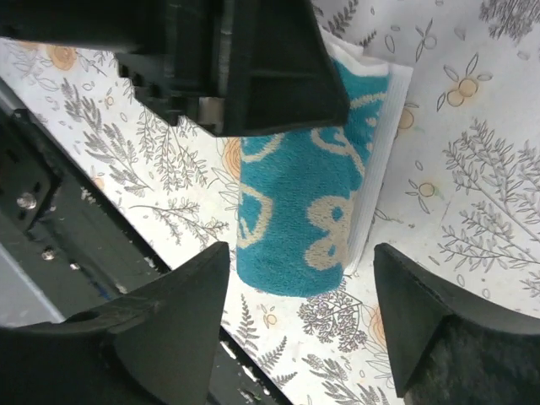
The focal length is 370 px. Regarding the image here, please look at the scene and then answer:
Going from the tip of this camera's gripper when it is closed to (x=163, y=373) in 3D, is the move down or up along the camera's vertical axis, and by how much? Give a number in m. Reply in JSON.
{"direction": "down", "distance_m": 0.019}

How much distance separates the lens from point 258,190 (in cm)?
18.6

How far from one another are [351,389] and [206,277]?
0.18m

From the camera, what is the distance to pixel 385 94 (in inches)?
7.74

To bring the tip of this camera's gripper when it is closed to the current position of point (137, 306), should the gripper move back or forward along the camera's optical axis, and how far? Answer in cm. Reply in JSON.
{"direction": "back", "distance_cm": 6.3}

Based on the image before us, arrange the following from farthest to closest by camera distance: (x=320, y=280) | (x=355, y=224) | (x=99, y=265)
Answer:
(x=99, y=265)
(x=355, y=224)
(x=320, y=280)

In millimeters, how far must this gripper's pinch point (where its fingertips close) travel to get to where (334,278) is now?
60

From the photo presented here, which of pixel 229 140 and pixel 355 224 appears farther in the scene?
pixel 229 140

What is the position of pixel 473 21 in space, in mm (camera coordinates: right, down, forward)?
(105, -93, 179)

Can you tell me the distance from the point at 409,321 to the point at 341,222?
0.10m

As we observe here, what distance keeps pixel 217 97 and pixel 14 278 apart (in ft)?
1.14

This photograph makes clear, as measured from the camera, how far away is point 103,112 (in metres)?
0.29

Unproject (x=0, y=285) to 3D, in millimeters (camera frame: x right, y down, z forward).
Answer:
(-265, 82, 382)

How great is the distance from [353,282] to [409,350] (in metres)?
0.14

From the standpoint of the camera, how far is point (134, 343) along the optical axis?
69mm

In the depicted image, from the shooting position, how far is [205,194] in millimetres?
265

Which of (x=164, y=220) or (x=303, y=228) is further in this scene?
(x=164, y=220)

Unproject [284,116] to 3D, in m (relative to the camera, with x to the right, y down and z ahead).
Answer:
(0.007, -0.037, 0.159)

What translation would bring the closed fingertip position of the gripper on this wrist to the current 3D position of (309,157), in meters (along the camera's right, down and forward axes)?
(0.007, -0.041, 0.031)

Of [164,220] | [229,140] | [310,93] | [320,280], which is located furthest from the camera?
[164,220]

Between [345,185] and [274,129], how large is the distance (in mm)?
56

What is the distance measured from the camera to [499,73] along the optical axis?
0.18m

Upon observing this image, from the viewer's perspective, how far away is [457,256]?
0.20m

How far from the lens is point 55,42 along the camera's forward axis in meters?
0.12

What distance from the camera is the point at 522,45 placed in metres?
0.17

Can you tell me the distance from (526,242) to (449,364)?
0.516 feet
